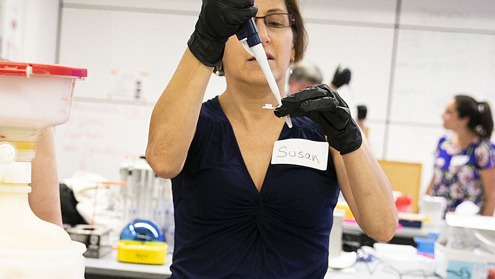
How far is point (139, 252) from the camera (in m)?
3.506
